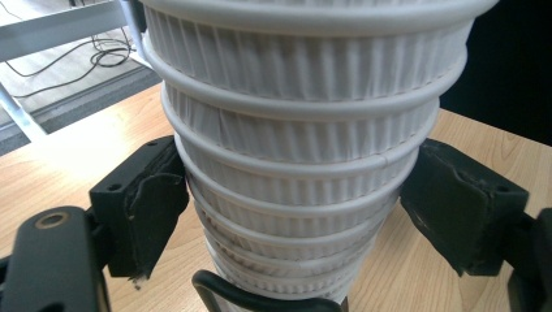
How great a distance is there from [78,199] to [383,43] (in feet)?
1.154

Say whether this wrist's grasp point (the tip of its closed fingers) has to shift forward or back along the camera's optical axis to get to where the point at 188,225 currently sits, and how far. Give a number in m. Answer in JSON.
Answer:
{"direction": "forward", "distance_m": 0.174}

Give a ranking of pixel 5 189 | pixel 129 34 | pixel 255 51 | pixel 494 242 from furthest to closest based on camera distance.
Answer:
pixel 129 34, pixel 5 189, pixel 494 242, pixel 255 51

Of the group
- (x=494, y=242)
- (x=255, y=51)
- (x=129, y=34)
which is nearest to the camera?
(x=255, y=51)

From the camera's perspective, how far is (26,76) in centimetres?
163.9

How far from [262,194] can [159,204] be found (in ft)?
0.117

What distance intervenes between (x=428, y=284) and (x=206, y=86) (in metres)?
0.273

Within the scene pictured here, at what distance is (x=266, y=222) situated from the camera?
7.1 cm

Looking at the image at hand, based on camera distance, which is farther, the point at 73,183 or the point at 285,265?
the point at 73,183

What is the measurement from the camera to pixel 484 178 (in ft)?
0.225

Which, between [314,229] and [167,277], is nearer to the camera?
[314,229]

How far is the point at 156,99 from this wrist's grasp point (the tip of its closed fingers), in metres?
0.393

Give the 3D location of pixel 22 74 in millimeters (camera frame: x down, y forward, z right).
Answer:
(-481, 1653, -1491)

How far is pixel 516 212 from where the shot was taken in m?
0.064

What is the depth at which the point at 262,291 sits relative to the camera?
0.322 feet

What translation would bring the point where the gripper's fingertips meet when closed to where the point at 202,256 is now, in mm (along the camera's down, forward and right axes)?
(97, 152, -72)

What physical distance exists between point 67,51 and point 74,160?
80.30 inches

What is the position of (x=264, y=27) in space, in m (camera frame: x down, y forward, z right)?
(-0.018, 0.040, -0.002)

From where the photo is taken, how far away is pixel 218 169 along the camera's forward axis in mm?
64

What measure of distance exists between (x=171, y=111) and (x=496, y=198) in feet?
0.251

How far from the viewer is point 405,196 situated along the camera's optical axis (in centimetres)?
9.0

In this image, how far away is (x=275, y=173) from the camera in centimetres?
5.6

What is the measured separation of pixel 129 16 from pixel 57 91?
1.898 feet

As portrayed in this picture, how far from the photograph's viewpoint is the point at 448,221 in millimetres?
74

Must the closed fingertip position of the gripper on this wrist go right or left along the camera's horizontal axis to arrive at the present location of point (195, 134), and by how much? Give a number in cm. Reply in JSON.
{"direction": "left", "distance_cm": 2.2}

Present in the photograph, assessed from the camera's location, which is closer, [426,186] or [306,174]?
[306,174]

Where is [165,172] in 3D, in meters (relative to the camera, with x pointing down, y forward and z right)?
(0.005, 0.082, -0.032)
